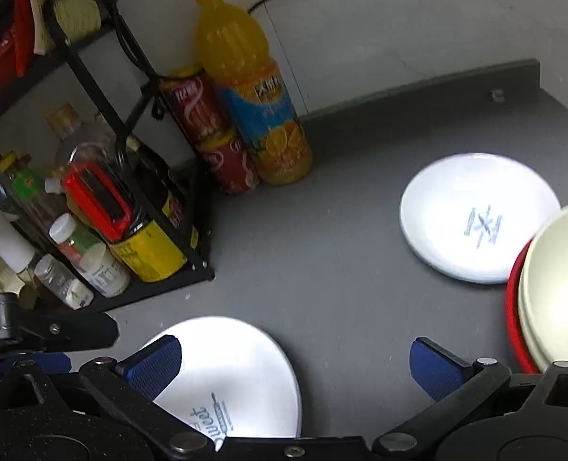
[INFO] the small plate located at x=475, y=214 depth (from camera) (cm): 33
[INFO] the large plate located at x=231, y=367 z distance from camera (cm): 30
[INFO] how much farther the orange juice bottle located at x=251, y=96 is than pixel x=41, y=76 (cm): 13
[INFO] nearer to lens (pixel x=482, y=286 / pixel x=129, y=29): pixel x=482, y=286
